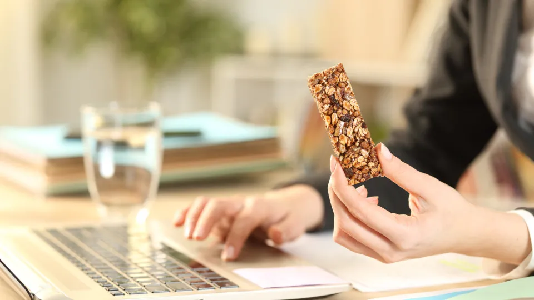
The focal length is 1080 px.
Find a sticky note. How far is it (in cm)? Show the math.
Position in the image: (289, 276)
Endpoints: (233, 271), (348, 283)
Apparent span = sqrt((348 - 233)**2 + (283 - 271)**2) = 116 px
Real span ~ 9.5 cm
Distance from the camera = focal length * real span / apparent span = 1080 * 9.5 / 116 = 88.4 cm
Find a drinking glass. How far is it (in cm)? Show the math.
Position in the image: (122, 159)
Endpoints: (121, 108), (124, 221)
Apparent span = sqrt((124 - 121)**2 + (221 - 108)**2) = 113 px
Real span ~ 12.1 cm
Distance from the camera = focal length * real span / apparent span = 1080 * 12.1 / 113 = 115.6 cm
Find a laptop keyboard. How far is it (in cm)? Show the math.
Position in the image: (131, 261)
Endpoints: (36, 233), (236, 286)
Apparent span = sqrt((236 - 36)**2 + (286 - 233)**2) = 207 px
Real span ~ 17.9 cm
Distance from the camera = focal length * real span / apparent span = 1080 * 17.9 / 207 = 93.4 cm
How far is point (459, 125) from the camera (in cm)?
129.8
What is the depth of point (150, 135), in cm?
116.5
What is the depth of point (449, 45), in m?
1.290
